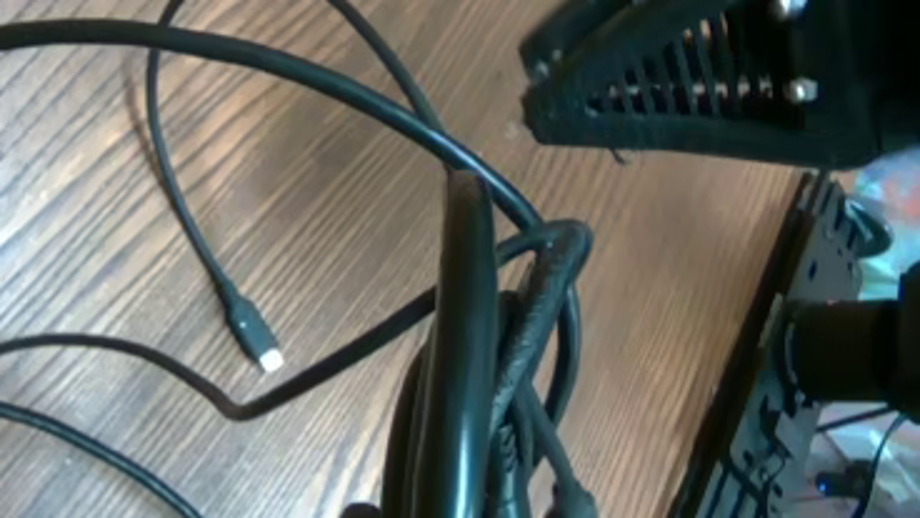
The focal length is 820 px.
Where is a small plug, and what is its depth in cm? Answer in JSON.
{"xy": [243, 321], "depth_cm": 33.5}
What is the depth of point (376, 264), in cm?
38.1
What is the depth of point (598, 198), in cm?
47.5
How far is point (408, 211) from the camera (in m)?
0.395
